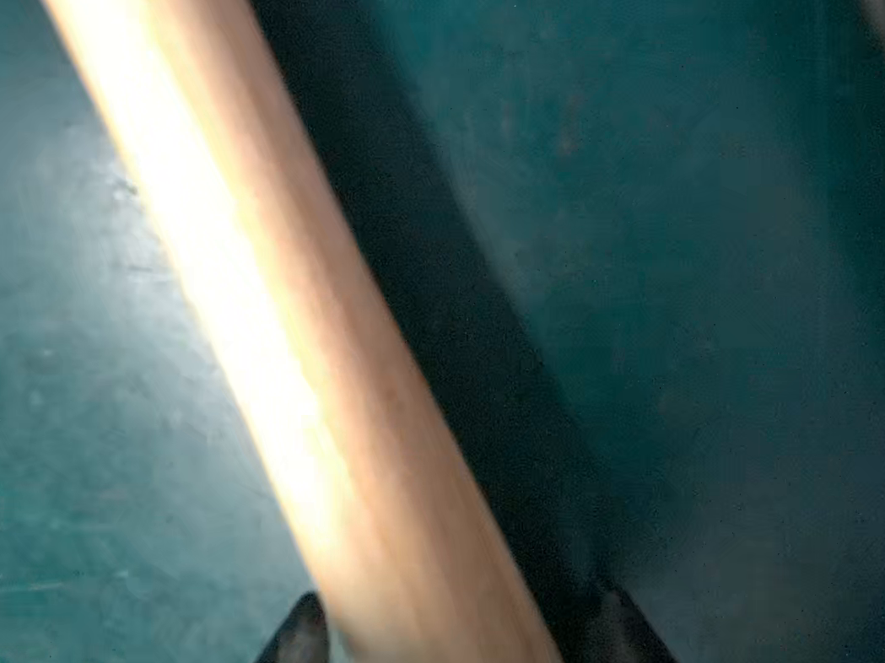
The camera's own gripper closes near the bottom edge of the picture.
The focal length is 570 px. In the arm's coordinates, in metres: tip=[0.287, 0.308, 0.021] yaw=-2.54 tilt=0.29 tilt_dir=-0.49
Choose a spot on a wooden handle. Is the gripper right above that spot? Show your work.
Wooden handle: pixel (429, 606)
Spot straight below the gripper: (478, 647)
Error right in the image ~ -0.006 m
Error up in the image ~ 0.018 m
Image right, in the arm's axes = (cos(yaw), sin(yaw)) = (cos(-2.54), sin(-2.54)) = (-0.824, -0.566)
Image up, in the arm's axes = (-sin(yaw), cos(yaw)) = (0.566, -0.824)
Move = error right * image right + error up * image up = -0.006 * (-0.824, -0.566) + 0.018 * (0.566, -0.824) = (0.015, -0.011) m
Goal = tip + move = (0.287, 0.308) + (0.015, -0.011) = (0.302, 0.297) m
Length of the move = sqrt(0.015**2 + (-0.011)**2) = 0.019 m
Lined up (within 0.02 m)? 0.019 < 0.02, so yes
